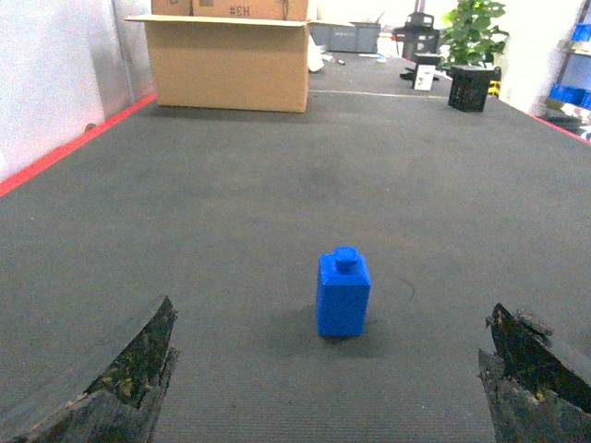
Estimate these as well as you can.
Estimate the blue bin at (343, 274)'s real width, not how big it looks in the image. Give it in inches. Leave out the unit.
1.9

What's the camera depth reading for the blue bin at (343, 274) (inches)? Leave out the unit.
13.8

